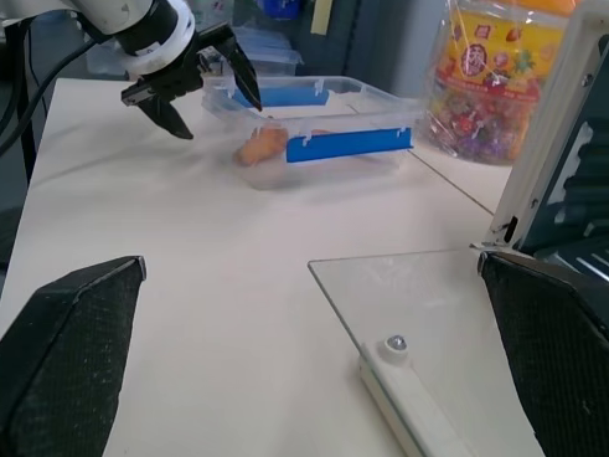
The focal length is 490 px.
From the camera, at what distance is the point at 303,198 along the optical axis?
0.44 meters

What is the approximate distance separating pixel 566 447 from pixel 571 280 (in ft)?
0.08

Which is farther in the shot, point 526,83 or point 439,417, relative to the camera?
point 526,83

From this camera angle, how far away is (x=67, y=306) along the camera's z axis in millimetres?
70

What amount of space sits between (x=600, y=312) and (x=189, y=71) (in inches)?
14.58

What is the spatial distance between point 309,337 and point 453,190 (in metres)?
0.29

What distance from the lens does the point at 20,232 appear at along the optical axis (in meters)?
0.33

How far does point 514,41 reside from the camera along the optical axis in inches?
20.90

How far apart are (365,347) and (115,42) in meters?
0.28

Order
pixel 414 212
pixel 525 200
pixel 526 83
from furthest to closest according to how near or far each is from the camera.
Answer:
pixel 526 83 > pixel 414 212 > pixel 525 200

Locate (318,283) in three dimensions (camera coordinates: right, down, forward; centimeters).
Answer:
(0.8, 3.4, 30.2)

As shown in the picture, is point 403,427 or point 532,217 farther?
point 532,217

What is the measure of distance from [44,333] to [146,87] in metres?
0.36

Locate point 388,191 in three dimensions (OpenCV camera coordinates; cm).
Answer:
(8.1, -3.6, 47.4)

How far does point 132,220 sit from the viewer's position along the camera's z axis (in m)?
0.36

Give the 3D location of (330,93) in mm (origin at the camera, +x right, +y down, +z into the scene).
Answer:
(30, -158, 575)

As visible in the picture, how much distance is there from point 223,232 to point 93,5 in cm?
17.4

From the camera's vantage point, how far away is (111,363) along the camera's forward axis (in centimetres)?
8.2

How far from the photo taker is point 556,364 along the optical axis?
0.07 meters

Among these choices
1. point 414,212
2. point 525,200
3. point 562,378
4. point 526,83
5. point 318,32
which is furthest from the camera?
point 318,32

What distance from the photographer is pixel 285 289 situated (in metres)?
0.31

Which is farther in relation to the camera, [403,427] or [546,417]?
[403,427]

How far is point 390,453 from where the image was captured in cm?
21.3
